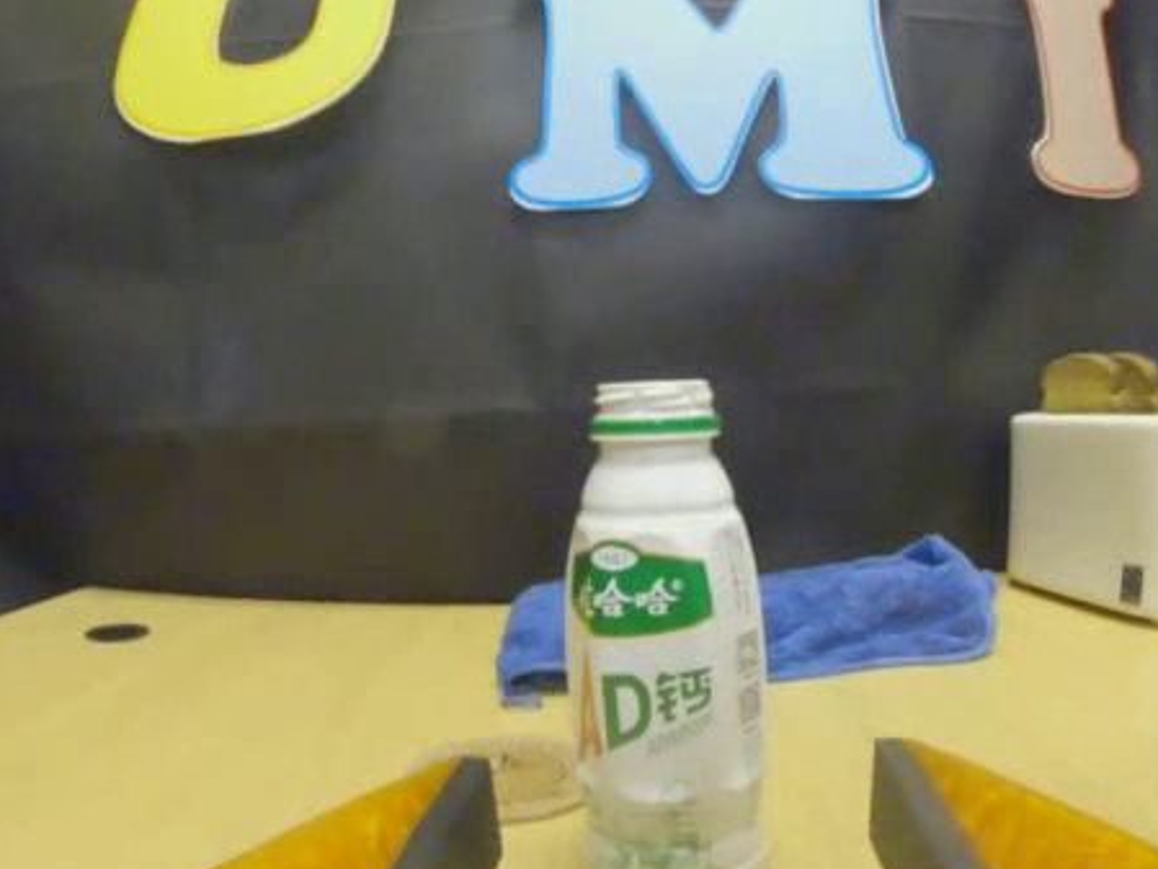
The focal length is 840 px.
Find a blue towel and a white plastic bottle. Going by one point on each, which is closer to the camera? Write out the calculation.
Blue towel: pixel (901, 609), depth ≈ 55.9 cm
White plastic bottle: pixel (661, 571), depth ≈ 23.7 cm
Comparison: 23.7 < 55.9
Closer: white plastic bottle
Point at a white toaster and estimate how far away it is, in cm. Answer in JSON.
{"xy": [1141, 486], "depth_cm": 54.1}
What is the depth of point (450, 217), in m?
0.687
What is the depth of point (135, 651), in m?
0.531
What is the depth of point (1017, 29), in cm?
75.3
